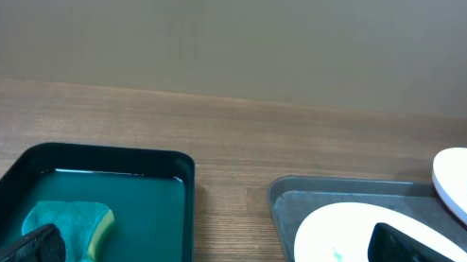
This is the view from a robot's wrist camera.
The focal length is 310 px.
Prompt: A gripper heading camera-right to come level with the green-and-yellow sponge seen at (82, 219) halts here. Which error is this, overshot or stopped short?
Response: Overshot

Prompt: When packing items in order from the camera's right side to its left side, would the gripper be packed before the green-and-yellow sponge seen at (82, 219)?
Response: Yes

